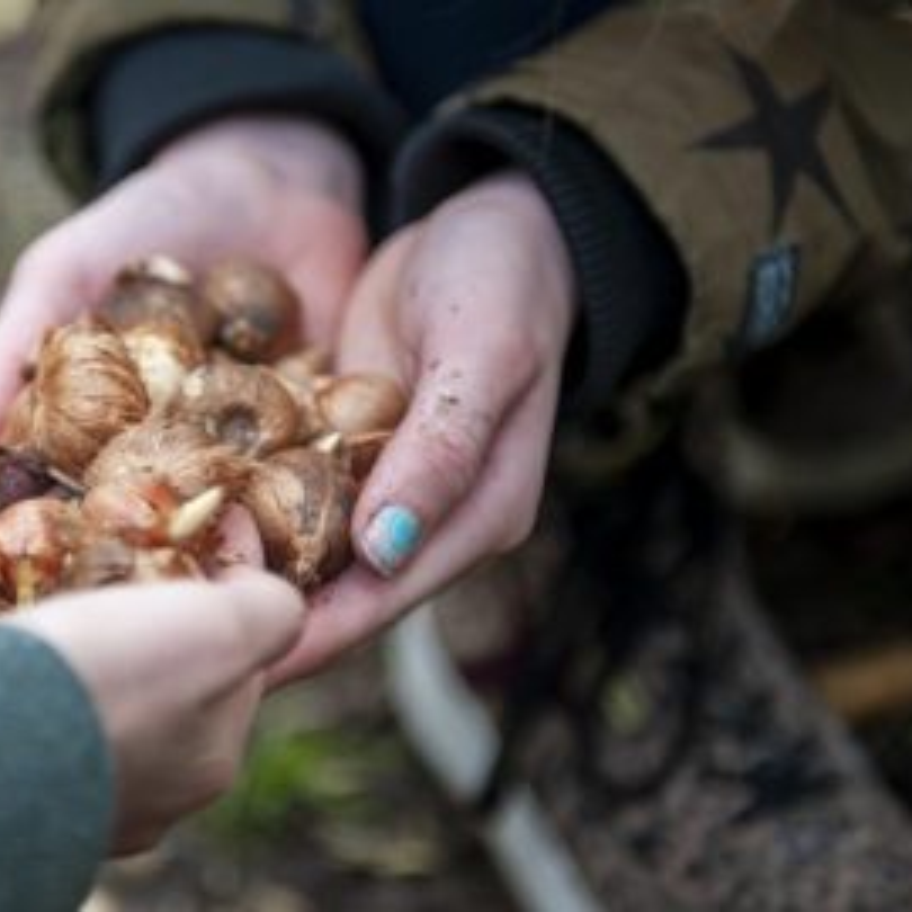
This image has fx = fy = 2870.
Measured from the camera, the jacket cuff at (228, 89) is 34.1 in away.
The pile of flower bulbs appears at a camera distance of 28.1 in.
The real-world distance between the spot at pixel (511, 258) and the pile of flower bulbs at (133, 461) is approximately 4.7 in.
The camera sees the knit sleeve cuff at (589, 231) at a depth of 30.2 in.
Of the pair the spot at pixel (474, 363) and the spot at pixel (906, 332), the one farther out is the spot at pixel (906, 332).
The estimated depth of the spot at pixel (751, 714) from the camera is 34.0 in.
Between the knit sleeve cuff at (589, 231) and the jacket cuff at (228, 89), the distance is 5.8 in.
The camera's distance to the spot at pixel (511, 258) comes out to 29.8 in.
